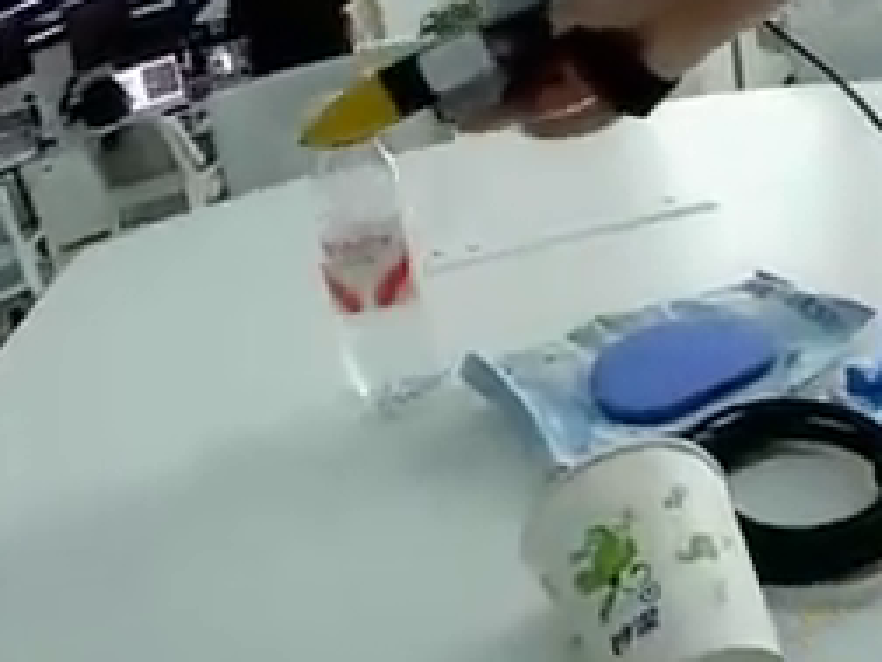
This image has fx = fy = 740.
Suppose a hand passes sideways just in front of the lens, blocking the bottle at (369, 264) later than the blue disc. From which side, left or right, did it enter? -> Right
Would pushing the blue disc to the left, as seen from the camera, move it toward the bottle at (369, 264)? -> Yes
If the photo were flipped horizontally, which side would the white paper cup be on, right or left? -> Left
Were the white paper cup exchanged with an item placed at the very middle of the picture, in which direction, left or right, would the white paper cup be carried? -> Left
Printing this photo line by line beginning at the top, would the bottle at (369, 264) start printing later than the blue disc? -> No
